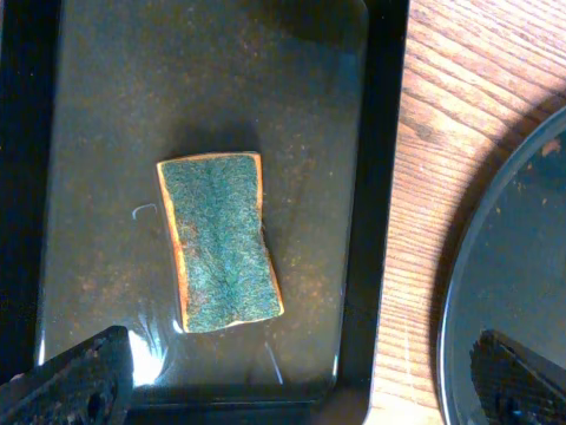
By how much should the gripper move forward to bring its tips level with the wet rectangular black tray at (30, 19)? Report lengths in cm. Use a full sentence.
The approach depth from the fingertips to the wet rectangular black tray at (30, 19) is about 13 cm.
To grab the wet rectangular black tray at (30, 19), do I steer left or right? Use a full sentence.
The wet rectangular black tray at (30, 19) lies to the gripper's left.
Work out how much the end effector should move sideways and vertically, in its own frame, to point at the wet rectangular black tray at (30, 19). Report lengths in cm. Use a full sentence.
The in-plane displacement from the gripper axis to the wet rectangular black tray at (30, 19) amounts to 13 cm to the left and 8 cm up.
